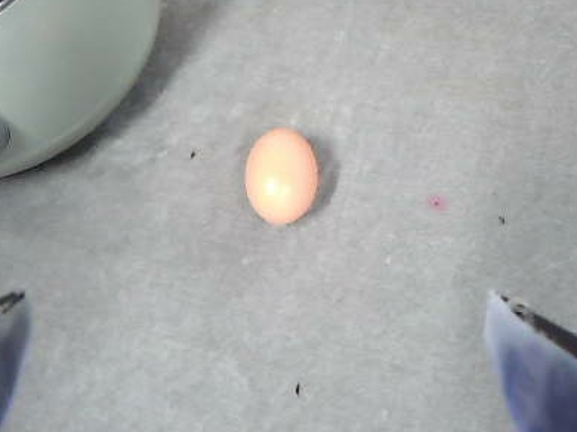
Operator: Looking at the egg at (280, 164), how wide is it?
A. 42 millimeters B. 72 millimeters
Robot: A
